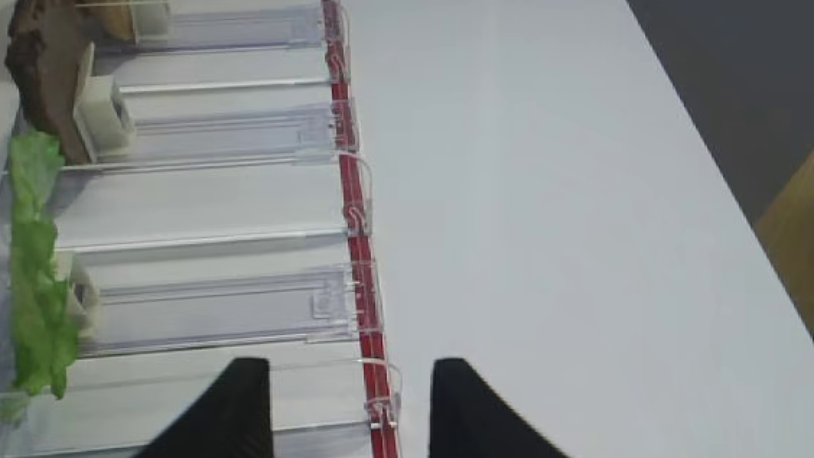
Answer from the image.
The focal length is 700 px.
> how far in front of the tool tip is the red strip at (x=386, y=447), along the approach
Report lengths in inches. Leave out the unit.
5.5
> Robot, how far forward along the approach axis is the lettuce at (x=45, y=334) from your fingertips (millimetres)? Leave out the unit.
120
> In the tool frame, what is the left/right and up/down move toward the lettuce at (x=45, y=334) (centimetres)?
left by 11.0 / down by 5.4
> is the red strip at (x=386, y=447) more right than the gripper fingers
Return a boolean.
True
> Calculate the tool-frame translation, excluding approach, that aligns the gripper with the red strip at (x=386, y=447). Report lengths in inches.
right by 0.5 / down by 4.7
